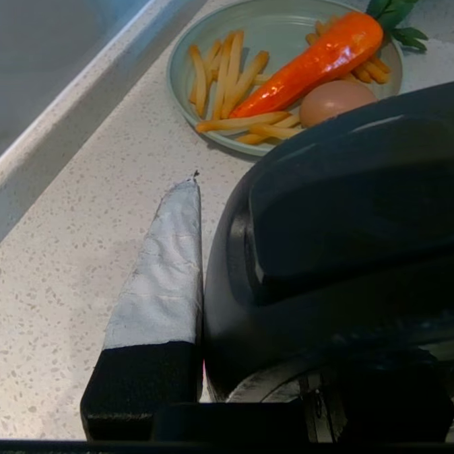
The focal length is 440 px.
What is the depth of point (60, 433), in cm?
26.1
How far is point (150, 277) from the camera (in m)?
0.099
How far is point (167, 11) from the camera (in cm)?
42.6
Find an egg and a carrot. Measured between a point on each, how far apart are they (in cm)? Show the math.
Egg: pixel (333, 100), depth ≈ 33.4 cm
Carrot: pixel (315, 62), depth ≈ 35.7 cm
Offset across the image ≈ 3.8 cm
Depth offset = 35.7 − 33.4 = 2.3 cm
Straight-line distance = √(offset across the image² + depth offset²) = √(3.8² + 2.3²) = 4.4 cm
